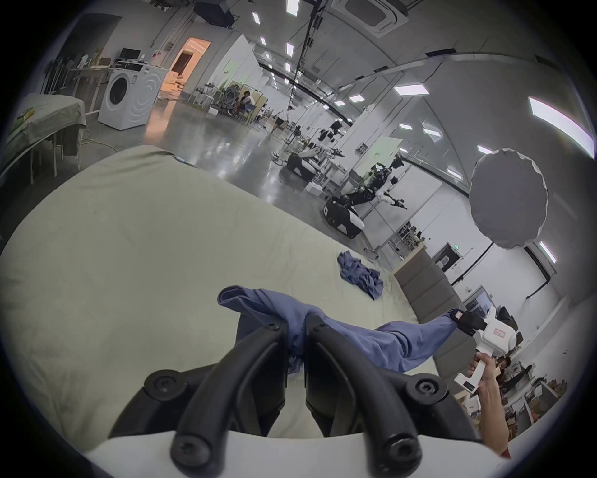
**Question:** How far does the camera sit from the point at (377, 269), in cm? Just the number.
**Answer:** 120.8

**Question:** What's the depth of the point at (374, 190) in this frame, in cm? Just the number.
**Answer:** 252.3

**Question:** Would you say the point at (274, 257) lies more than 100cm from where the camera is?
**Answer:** nope

